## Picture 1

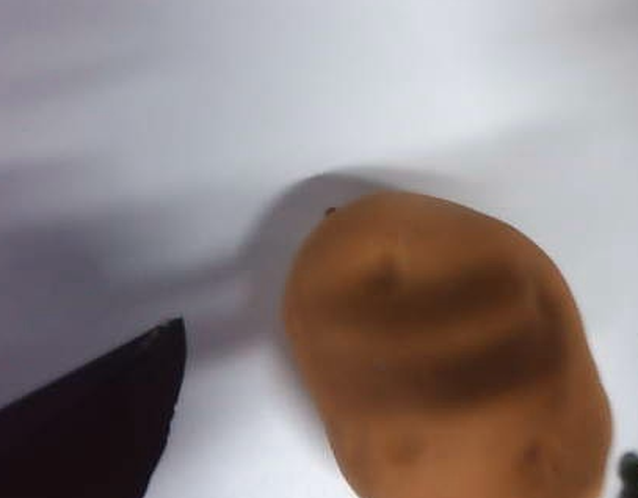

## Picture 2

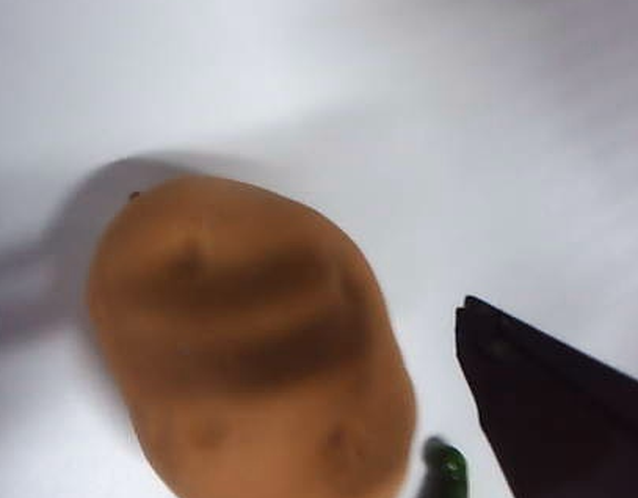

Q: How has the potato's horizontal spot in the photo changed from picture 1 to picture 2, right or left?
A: left
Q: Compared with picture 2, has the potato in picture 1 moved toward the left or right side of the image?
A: right
